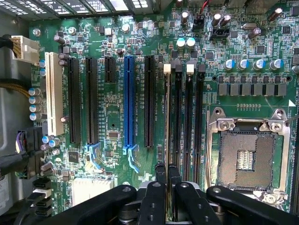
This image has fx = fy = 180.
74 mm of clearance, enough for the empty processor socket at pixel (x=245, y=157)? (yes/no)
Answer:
Yes
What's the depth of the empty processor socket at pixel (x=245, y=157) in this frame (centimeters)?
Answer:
The camera is 18 cm from the empty processor socket at pixel (x=245, y=157).
